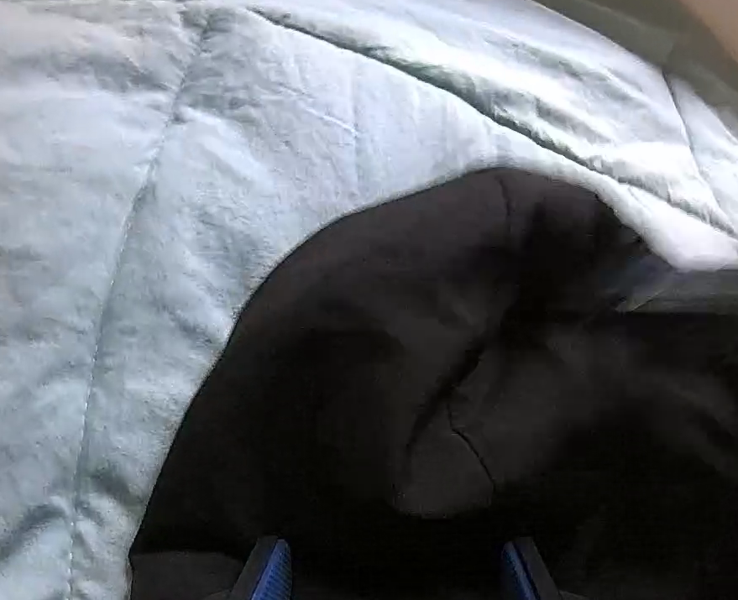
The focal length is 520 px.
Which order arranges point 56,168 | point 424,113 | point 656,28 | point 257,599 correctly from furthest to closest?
point 656,28
point 424,113
point 56,168
point 257,599

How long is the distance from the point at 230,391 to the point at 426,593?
73 mm

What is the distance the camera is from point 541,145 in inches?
10.42

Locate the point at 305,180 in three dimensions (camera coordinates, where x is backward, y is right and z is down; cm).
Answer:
(-17.6, -2.2, -4.2)

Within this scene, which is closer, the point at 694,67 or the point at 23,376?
the point at 23,376

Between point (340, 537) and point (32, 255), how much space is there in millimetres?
113

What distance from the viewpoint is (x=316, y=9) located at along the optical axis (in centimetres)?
24.7

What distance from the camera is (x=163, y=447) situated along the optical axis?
113 millimetres

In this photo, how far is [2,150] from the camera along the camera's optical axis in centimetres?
13.2

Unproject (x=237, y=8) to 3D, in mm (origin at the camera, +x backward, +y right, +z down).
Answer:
(-222, -65, -147)

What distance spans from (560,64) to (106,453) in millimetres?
370

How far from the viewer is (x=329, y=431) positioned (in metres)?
0.118

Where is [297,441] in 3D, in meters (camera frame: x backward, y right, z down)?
(-0.118, -0.017, 0.033)

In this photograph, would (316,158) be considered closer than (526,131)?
Yes

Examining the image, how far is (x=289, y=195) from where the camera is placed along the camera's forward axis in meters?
0.169

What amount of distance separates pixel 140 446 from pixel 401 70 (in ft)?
0.694

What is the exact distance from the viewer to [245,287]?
0.143 metres

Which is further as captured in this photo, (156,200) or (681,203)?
(681,203)

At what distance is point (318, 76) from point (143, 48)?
0.250 feet

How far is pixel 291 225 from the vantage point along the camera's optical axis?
0.537 ft

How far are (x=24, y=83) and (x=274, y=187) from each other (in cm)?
10.7

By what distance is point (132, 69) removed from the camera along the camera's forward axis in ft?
0.566

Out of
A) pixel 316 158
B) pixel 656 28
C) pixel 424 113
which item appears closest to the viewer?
pixel 316 158
